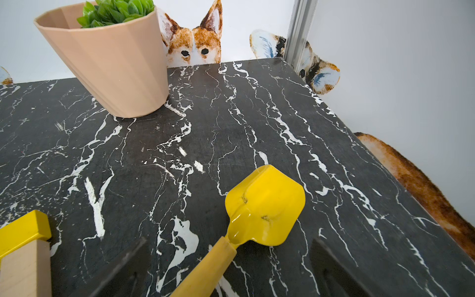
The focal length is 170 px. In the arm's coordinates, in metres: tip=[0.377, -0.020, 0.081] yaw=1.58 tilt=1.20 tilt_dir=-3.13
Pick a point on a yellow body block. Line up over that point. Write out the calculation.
Yellow body block: pixel (35, 231)
Going straight down, the gripper lands at: (231, 263)
Offset right in the picture: about -0.180 m
Offset up in the picture: about 0.023 m
Picture right, in the arm's axes = (cos(yaw), sin(yaw)) = (cos(1.58), sin(1.58)) = (-0.009, 1.000)
Picture up, in the arm's axes = (-sin(yaw), cos(yaw)) = (-1.000, -0.009)
Move = offset right * picture right + offset up * picture up = -0.180 * (-0.009, 1.000) + 0.023 * (-1.000, -0.009) = (-0.021, -0.180) m
Goal = tip + move = (0.377, -0.020) + (-0.021, -0.180) = (0.356, -0.200) m
Distance to move = sqrt((-0.021)^2 + (-0.180)^2) = 0.181 m
Lined up before moving (within 0.02 m)? 0.181 >= 0.02, so no
